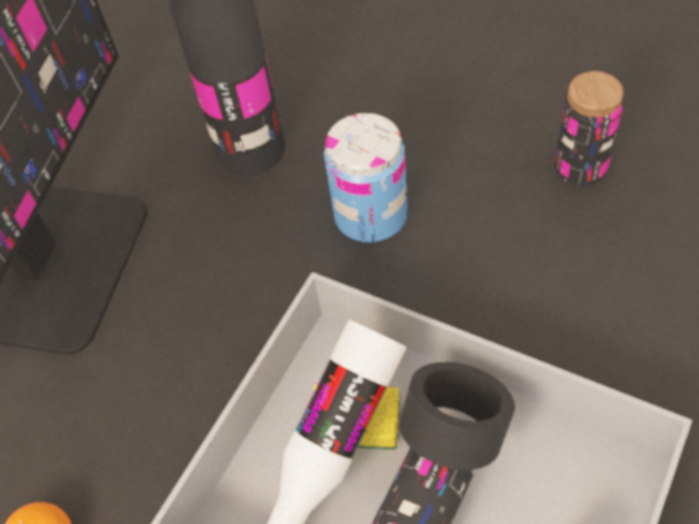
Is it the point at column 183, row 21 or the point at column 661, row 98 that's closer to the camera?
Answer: point at column 183, row 21
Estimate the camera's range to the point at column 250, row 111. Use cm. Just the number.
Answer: 102.5
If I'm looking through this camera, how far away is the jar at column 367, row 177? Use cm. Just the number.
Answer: 93.9
